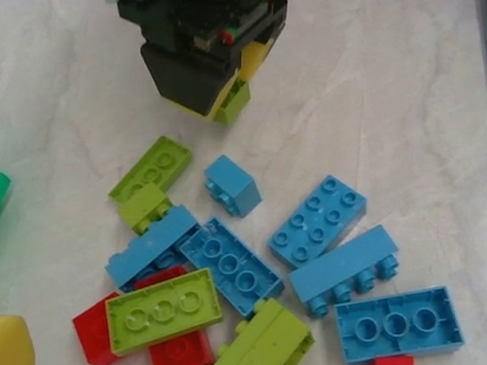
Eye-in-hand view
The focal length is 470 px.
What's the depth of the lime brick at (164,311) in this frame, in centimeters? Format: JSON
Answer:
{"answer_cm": 27.3}
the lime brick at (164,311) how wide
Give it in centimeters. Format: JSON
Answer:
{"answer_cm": 3.3}
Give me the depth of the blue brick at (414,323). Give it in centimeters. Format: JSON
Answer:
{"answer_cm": 25.0}
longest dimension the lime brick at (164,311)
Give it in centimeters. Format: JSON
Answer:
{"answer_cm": 6.4}
